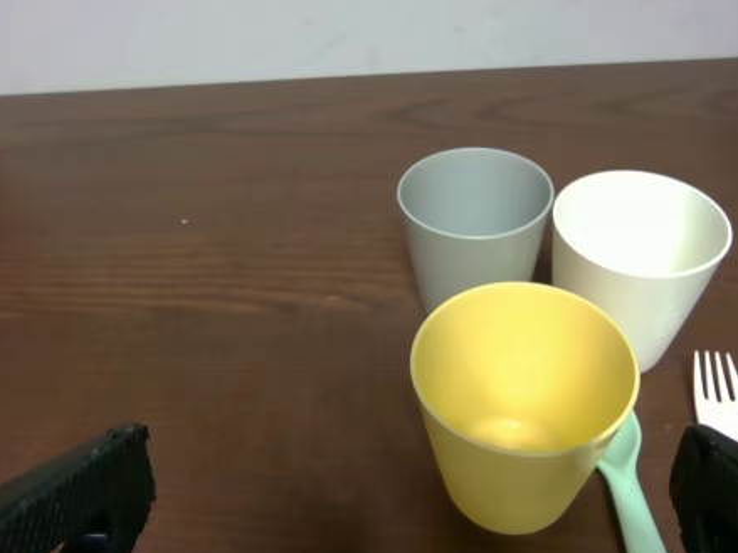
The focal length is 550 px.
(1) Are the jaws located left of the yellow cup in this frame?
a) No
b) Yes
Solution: b
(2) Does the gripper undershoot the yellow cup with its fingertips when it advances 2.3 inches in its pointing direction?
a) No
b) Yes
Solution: b
